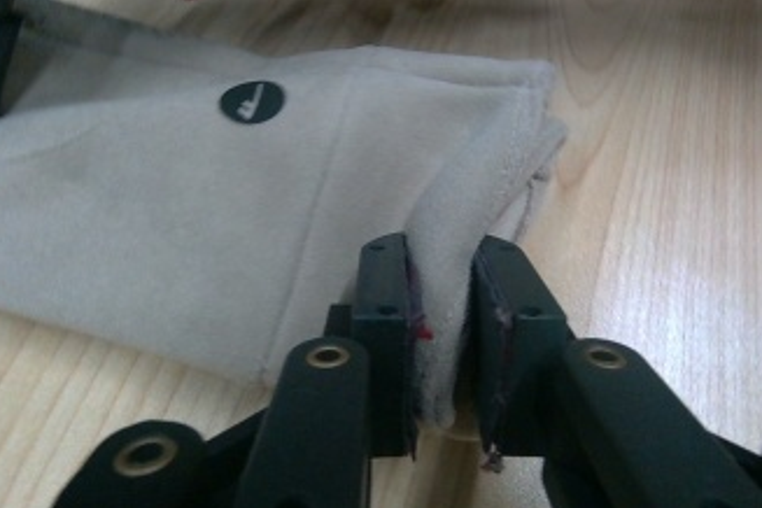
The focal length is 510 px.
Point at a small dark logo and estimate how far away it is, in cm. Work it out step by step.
Location: (252, 101)
Edge pixels: (220, 102), (283, 102)
Size in pixels = 283 - 220 = 63 px
Physical size ≈ 1.8 cm
Distance = focal length · physical size / size in pixels = 510 · 1.8 / 63 = 14.6 cm
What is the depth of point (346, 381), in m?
0.065
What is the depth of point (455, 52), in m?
0.163
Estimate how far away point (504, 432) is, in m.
0.079
